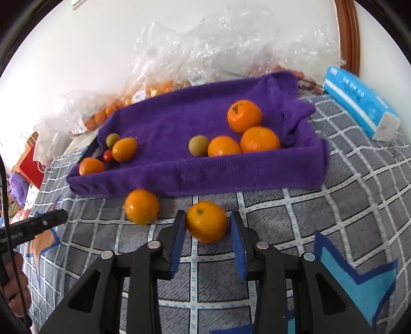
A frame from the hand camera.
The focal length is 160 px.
Prompt: Quick check: width of the small orange @ (206,221) (cm)? Roughly is fine. Reply in plain English.
Response: For the small orange @ (206,221), the width is 3 centimetres.

Prompt: Do you think the purple towel @ (179,123) or the small red fruit @ (107,154) is closer to the camera? Reply in plain English.
Response: The purple towel @ (179,123) and the small red fruit @ (107,154) differ in depth, and the closer of them is the small red fruit.

Prompt: Please compare the small orange @ (206,221) and the oval orange fruit @ (124,149) and say which is nearer to the camera. Reply in plain English.
Response: Looking at the small orange @ (206,221) and the oval orange fruit @ (124,149), the camera sits closer to the small orange.

